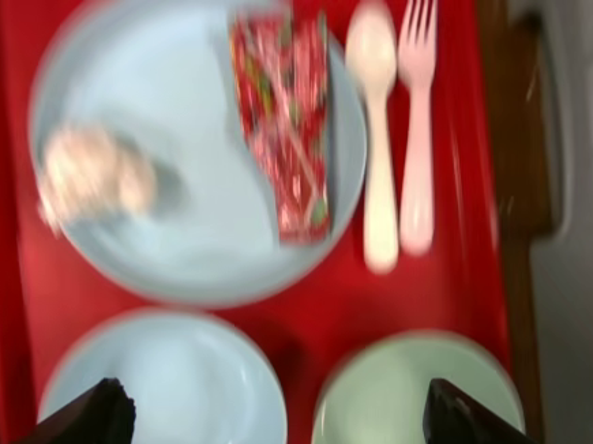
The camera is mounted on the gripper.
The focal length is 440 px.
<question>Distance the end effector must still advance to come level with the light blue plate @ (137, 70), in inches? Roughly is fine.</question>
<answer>Roughly 8 inches.</answer>
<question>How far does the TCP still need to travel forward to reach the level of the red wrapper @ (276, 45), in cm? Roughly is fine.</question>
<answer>Roughly 21 centimeters.</answer>
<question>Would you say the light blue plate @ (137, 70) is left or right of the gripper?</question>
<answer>Left.</answer>
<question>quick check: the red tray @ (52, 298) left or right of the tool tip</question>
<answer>Left.</answer>
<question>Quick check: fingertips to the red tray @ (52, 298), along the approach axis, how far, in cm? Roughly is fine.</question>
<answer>Roughly 14 centimeters.</answer>
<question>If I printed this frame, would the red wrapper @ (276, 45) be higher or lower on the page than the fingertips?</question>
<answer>Higher.</answer>
